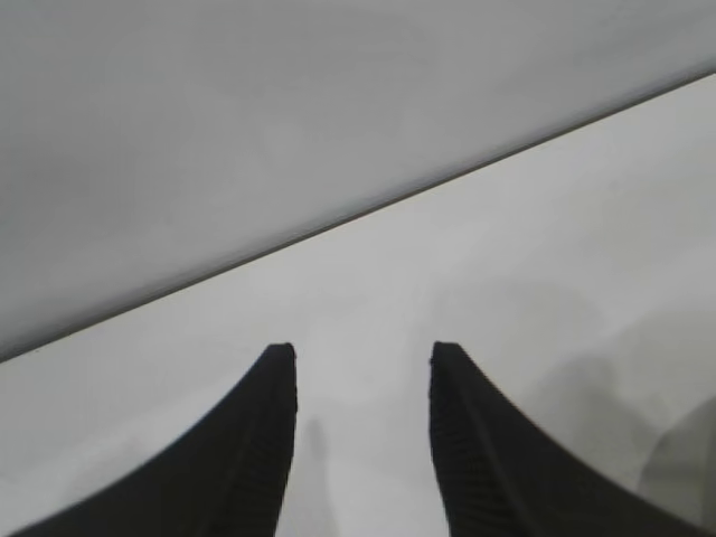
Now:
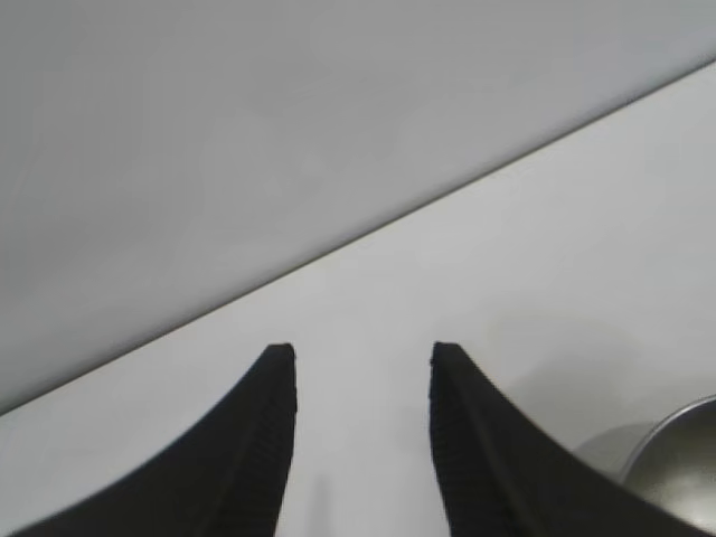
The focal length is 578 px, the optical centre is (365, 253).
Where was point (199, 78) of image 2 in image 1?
out of view
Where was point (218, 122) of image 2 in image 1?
[211, 17]
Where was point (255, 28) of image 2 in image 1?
out of view
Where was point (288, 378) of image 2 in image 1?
on the gripper
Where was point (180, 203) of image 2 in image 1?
[147, 135]
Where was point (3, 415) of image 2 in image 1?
out of view
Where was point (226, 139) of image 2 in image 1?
[220, 46]
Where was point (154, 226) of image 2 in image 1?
[107, 165]
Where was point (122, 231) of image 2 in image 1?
[58, 167]
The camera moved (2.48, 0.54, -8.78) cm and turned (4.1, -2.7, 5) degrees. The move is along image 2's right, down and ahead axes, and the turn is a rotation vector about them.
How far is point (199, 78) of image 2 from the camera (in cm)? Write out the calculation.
In image 1: out of view, so can't triangulate
Depth by eye ≈ 26.0 cm
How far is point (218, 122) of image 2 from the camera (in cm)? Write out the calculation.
In image 1: (211, 17)
Lens distortion: small
Corrected for the turn = (211, 17) rotated by (-4.1, 2.7, -5) degrees = (226, 79)
Disparity in y = 79 − 122 = -43 px
Pixels from centre = 79 − 253 = -174 px
Depth = (focal length × move down − pixels from centre × move ahead) ÷ disparity = (578 × 0.54 − (-174) × (-8.78)) ÷ (-43) = (312.12 − 1527.72) ÷ (-43) = -1215.6 ÷ (-43) = 28.3 cm
